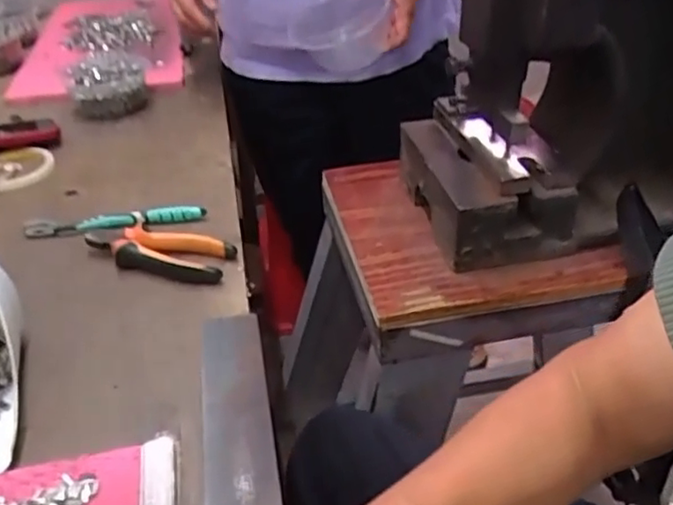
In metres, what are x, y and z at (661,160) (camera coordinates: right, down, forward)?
(0.346, -0.098, 0.657)

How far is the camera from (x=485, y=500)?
0.373 m

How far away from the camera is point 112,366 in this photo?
0.518m

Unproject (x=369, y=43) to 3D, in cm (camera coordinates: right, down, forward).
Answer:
(4.3, -27.5, 81.1)

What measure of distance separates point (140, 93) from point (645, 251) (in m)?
0.708

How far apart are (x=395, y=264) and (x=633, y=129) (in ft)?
0.919

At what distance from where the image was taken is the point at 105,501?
15.91 inches

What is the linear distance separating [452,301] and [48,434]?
370 millimetres

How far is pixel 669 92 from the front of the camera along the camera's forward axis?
612 millimetres

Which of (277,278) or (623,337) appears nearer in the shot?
(623,337)

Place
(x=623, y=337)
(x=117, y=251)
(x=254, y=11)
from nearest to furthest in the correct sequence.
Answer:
(x=623, y=337), (x=117, y=251), (x=254, y=11)

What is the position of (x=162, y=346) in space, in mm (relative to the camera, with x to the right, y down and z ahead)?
(-144, 78, 525)

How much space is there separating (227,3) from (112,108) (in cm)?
23.3

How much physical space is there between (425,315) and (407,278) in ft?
0.157

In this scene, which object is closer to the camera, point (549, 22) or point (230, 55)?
point (549, 22)

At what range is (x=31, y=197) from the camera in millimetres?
720

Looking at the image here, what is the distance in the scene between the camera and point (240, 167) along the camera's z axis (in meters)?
1.648

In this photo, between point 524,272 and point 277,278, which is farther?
point 277,278

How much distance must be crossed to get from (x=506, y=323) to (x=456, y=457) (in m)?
0.271

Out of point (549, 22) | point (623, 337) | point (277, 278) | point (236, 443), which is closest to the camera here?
point (623, 337)

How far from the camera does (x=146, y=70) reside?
1.055 metres

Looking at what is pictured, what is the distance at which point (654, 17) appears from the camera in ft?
1.823

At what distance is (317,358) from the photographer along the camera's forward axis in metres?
1.017
